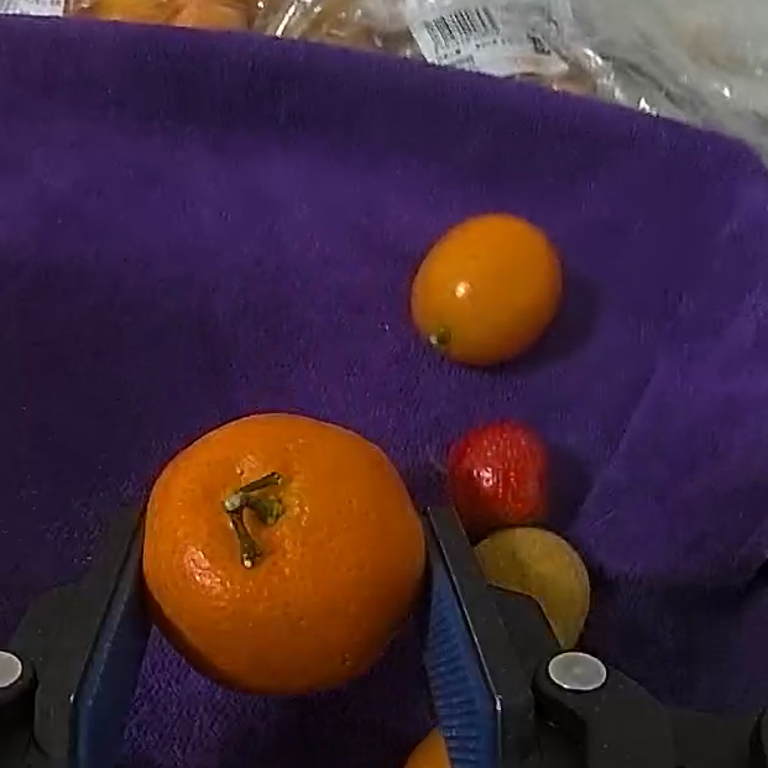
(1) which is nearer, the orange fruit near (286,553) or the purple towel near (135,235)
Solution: The orange fruit is closer.
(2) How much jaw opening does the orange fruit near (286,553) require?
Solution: 4 cm wide.
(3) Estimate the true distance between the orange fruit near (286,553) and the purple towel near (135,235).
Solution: 13 cm or so.
